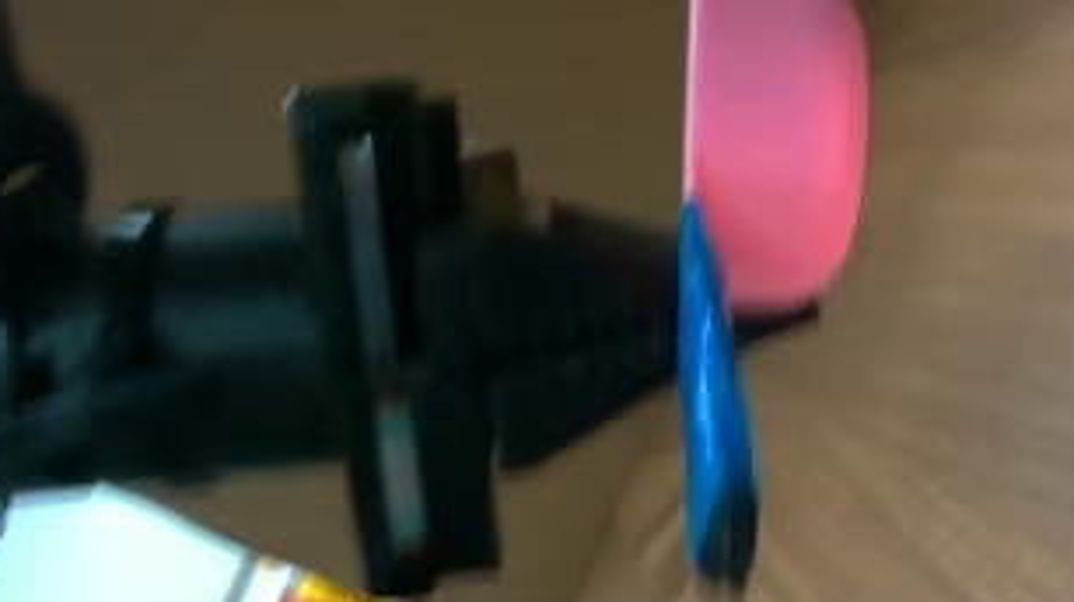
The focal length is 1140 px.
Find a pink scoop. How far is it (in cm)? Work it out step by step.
Position in the image: (774, 33)
Edges: (687, 124), (865, 124)
Apparent span = 865 - 687 = 178 px
True span ≈ 3.3 cm
Depth = focal length · true span / apparent span = 1140 · 3.3 / 178 = 21.1 cm
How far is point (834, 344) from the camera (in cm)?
64.1
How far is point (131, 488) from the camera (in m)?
0.221
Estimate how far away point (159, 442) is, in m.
0.211
